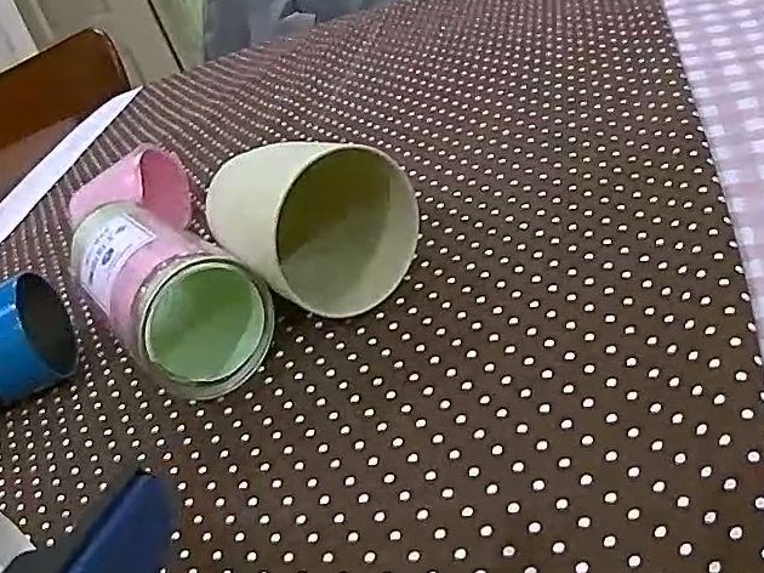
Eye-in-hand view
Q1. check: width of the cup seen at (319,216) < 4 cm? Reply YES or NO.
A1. NO

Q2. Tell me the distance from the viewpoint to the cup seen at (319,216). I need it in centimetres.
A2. About 37.7 cm.

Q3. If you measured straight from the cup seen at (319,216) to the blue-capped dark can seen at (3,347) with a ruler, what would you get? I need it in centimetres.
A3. My estimate is 18.9 cm.

